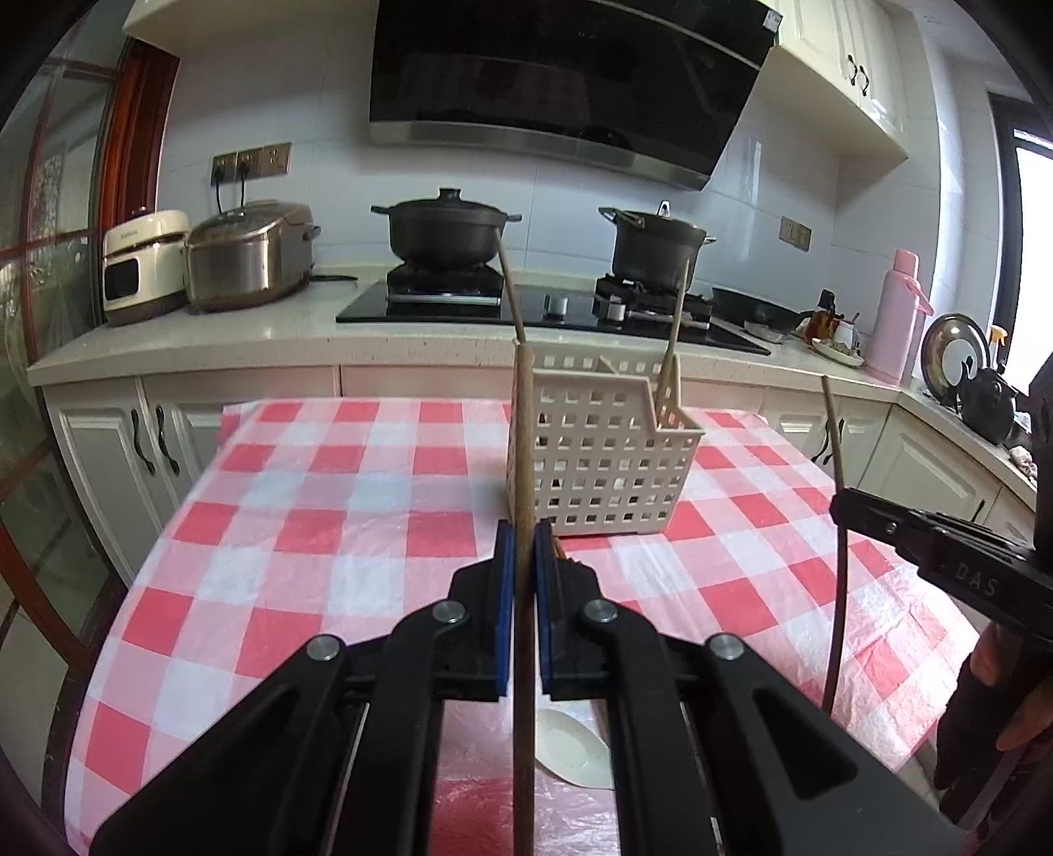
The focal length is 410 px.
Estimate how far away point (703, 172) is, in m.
0.87
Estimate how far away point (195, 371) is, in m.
0.45
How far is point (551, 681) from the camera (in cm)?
6.2
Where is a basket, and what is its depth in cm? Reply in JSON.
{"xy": [612, 465], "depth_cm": 29.9}
